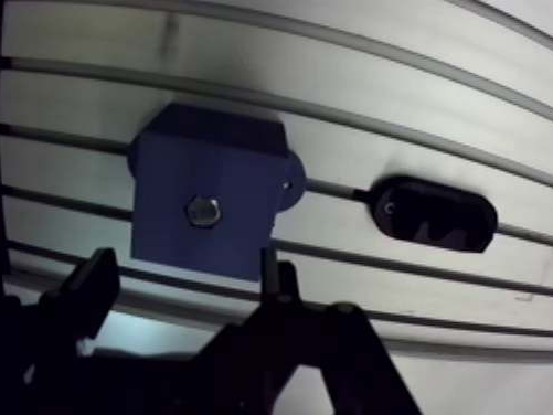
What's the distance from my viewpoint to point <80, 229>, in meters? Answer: 0.296 meters
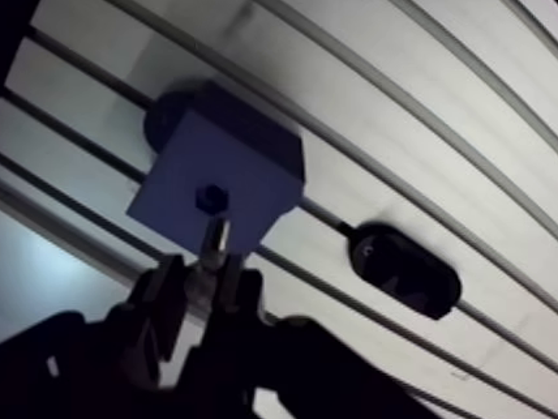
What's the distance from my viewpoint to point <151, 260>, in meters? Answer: 0.377 meters
